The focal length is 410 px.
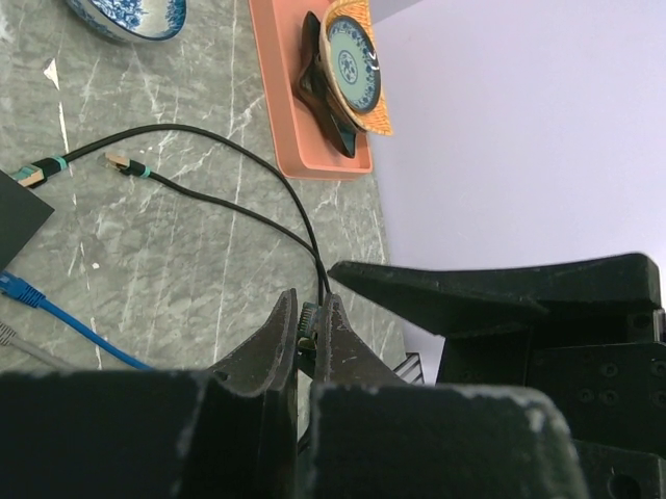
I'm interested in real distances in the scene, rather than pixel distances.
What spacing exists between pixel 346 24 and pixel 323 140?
7.35 inches

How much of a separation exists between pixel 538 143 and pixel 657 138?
0.169 meters

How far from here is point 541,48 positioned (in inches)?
27.77

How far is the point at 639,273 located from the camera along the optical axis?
0.141 m

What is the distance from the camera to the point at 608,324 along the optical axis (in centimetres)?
15.7

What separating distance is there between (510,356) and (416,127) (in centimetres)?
72.7

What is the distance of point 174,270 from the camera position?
1.318 ft

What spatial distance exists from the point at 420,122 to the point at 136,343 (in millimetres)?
681

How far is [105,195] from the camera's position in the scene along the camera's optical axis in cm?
35.4

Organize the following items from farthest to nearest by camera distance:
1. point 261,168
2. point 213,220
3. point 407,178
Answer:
point 407,178, point 261,168, point 213,220

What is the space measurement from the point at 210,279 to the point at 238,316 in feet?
0.188

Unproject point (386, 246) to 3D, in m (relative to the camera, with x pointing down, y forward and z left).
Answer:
(-0.011, 0.828, -0.112)

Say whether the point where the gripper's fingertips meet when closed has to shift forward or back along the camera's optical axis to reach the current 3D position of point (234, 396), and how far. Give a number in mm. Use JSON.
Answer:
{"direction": "back", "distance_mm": 107}

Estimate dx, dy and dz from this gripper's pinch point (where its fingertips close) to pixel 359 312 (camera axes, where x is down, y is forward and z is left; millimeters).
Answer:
(85, 550, -54)

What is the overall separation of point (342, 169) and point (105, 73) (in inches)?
14.20

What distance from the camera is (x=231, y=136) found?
19.48 inches

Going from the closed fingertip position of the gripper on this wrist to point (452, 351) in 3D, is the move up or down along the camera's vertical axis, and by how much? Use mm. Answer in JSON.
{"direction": "down", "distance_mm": 33}

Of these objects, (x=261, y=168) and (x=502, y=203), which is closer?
(x=261, y=168)

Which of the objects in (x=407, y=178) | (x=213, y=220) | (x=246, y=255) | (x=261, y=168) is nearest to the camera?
(x=213, y=220)

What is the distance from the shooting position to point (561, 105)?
0.698 meters

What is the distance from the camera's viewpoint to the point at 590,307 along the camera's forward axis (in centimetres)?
15.0

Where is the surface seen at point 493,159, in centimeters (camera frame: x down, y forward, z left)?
(-17.5, 76.4, -30.5)

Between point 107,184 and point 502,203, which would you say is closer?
point 107,184

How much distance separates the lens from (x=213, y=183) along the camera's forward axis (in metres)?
0.462

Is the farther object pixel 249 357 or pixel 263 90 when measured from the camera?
pixel 263 90

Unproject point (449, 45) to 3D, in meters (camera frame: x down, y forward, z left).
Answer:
(-0.402, 0.783, -0.228)

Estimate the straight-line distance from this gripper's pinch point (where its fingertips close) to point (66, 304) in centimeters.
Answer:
26.1
